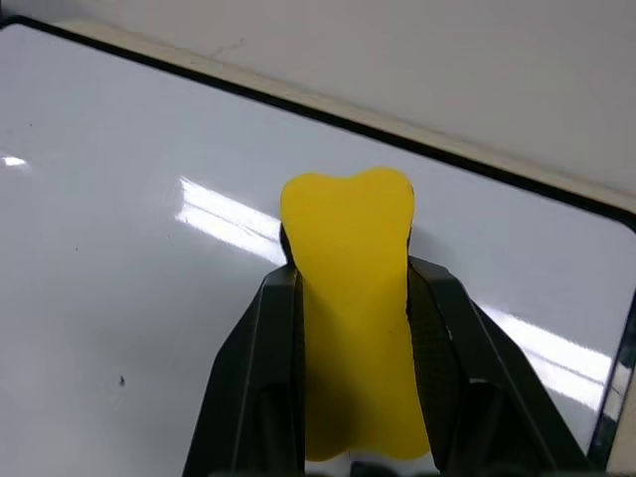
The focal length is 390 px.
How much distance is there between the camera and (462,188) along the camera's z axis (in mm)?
130

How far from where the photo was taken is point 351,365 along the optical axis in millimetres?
89

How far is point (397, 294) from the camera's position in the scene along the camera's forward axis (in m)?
0.09

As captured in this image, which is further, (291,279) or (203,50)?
(203,50)

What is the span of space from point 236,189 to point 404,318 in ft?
0.25

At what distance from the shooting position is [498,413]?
0.06 m

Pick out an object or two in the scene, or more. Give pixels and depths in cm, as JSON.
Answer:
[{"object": "eraser", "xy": [350, 299], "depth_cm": 9.1}]

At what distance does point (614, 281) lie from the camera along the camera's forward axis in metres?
0.11

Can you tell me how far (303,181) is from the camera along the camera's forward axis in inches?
4.11

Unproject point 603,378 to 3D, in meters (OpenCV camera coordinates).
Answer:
(0.077, 0.037, 0.103)

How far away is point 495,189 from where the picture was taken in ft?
0.42

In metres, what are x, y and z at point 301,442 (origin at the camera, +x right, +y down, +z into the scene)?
(-0.002, 0.037, 0.071)

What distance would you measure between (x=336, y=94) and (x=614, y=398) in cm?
12.8

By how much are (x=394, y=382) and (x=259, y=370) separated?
0.126 ft

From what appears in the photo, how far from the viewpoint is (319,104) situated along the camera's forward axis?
0.478 ft

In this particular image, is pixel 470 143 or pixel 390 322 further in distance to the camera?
pixel 470 143

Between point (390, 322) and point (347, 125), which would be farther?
point (347, 125)

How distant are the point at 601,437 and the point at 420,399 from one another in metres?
0.06
